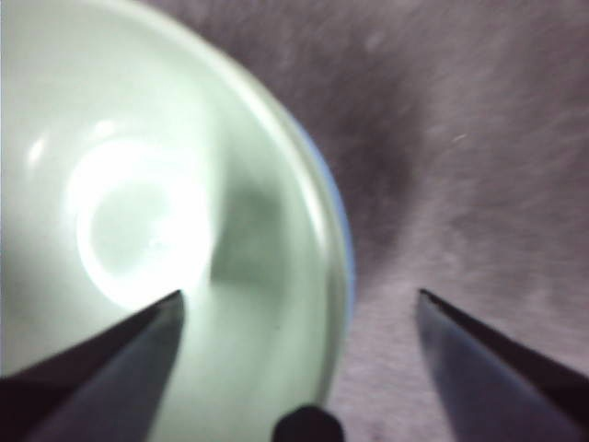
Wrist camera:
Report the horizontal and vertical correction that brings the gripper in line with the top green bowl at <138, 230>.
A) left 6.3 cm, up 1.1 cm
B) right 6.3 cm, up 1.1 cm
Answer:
A)
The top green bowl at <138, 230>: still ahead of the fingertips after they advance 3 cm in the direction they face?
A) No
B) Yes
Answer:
B)
